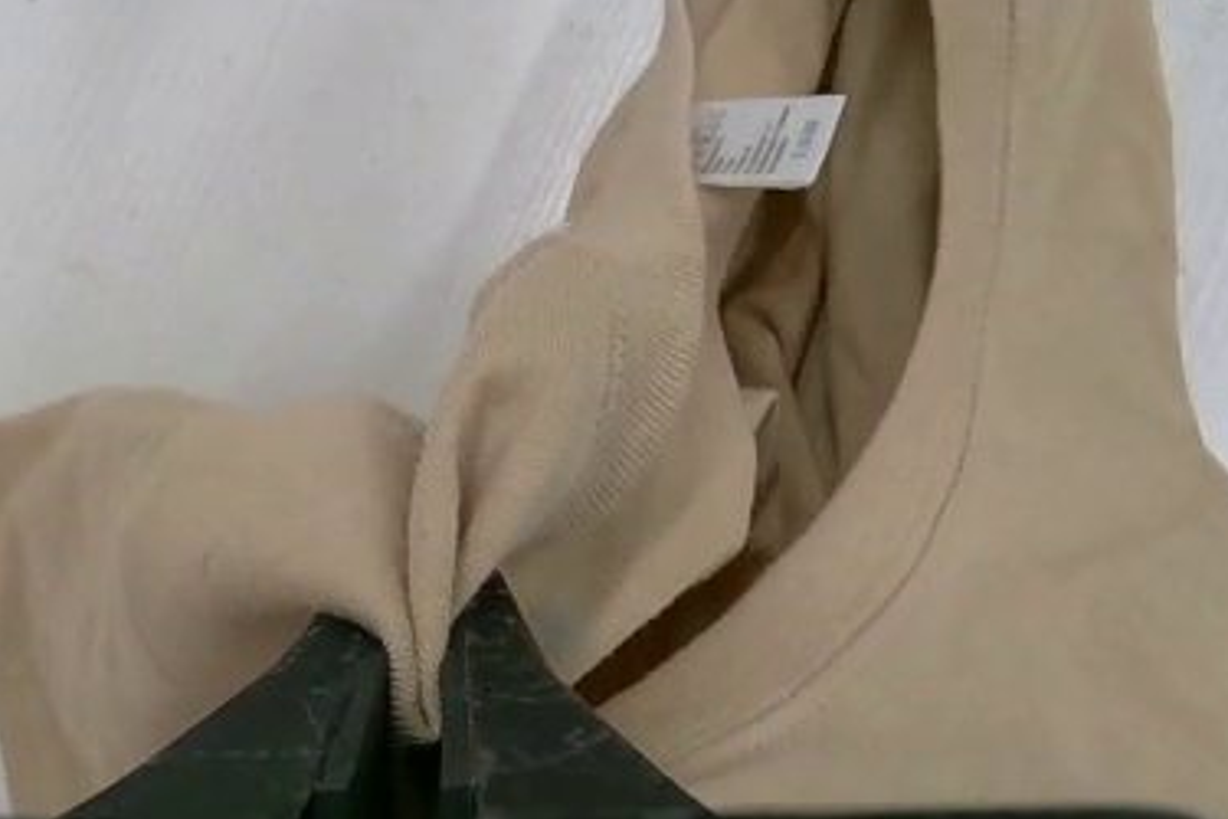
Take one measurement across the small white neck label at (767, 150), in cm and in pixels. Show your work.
Real size ~ 1.8 cm
Opposite edges: (767, 99), (767, 188)
Size in pixels = 188 - 99 = 89 px
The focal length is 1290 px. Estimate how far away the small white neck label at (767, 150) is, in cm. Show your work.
Depth = focal length * real size / size in pixels = 1290 * 1.8 / 89 = 26.1 cm
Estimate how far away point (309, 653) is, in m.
0.11
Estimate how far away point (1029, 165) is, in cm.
26.4
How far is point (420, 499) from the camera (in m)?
0.13
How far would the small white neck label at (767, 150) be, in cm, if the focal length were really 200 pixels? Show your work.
Depth = focal length * real size / size in pixels = 200 * 1.8 / 89 = 4.0 cm
